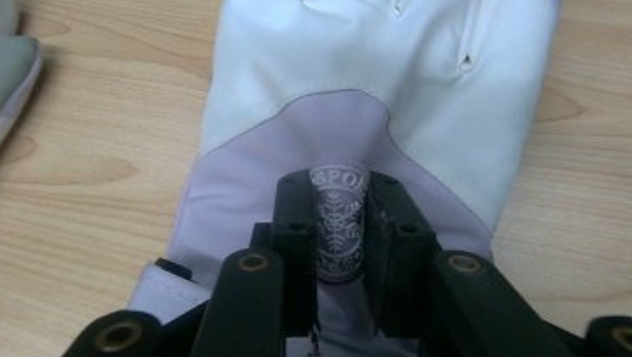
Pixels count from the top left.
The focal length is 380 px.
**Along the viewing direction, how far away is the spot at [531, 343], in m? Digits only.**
0.051

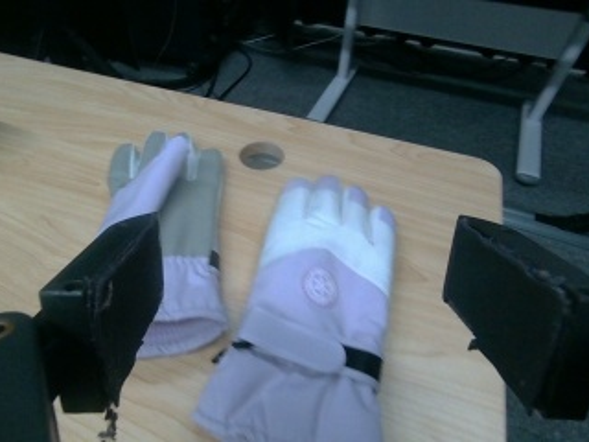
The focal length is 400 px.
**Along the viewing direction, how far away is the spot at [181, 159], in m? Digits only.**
0.351

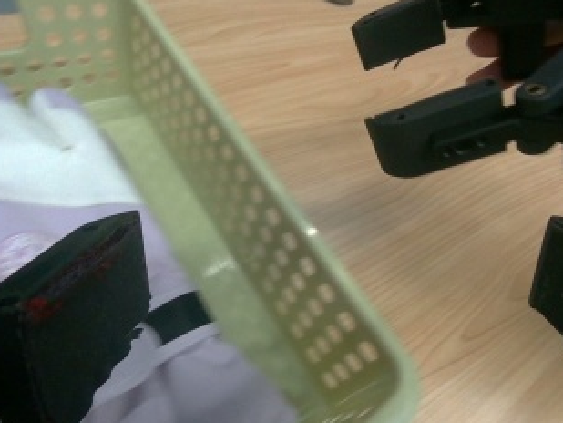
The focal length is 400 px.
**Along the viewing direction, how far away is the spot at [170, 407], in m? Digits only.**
0.145

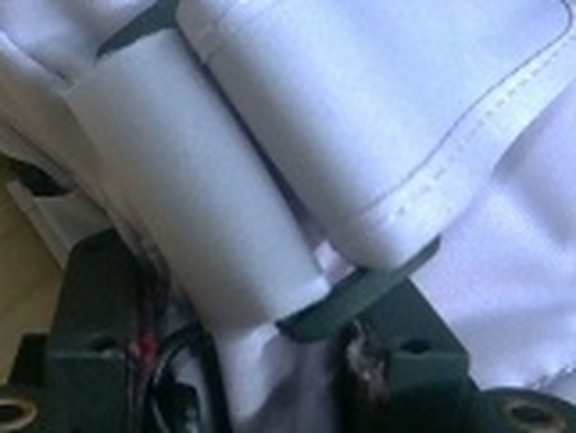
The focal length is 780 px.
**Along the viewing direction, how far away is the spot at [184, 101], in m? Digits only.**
0.074

